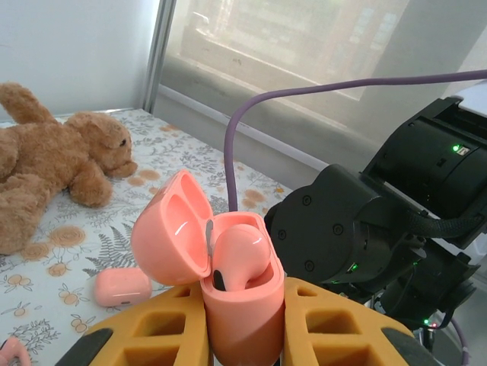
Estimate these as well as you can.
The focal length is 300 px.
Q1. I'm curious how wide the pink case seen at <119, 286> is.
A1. Roughly 4 cm.

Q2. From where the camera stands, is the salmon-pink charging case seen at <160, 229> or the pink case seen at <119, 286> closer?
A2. The salmon-pink charging case.

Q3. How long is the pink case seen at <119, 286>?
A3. Roughly 6 cm.

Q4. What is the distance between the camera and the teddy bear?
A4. Roughly 41 cm.

